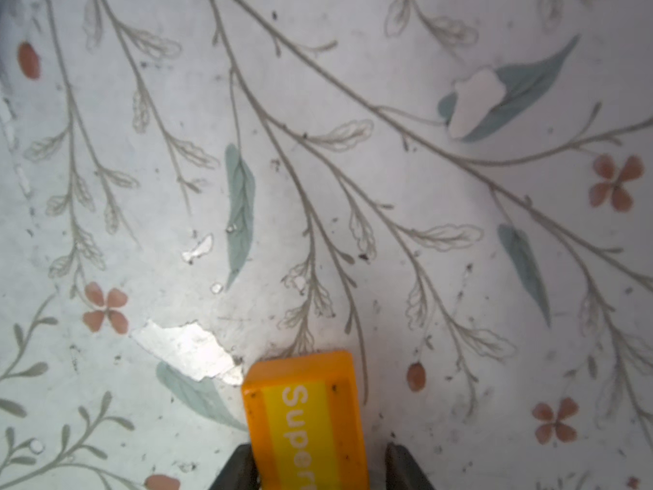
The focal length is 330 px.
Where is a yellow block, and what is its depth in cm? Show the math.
Location: (300, 393)
Endpoints: (260, 477), (366, 463)
Size in pixels = √((366 − 260)² + (477 − 463)²) = 107 px
Actual size ≈ 2.7 cm
Depth = focal length × actual size / size in pixels = 330 × 2.7 / 107 = 8.3 cm
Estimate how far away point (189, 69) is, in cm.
8.2
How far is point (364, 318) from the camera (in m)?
0.09
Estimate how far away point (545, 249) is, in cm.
8.6
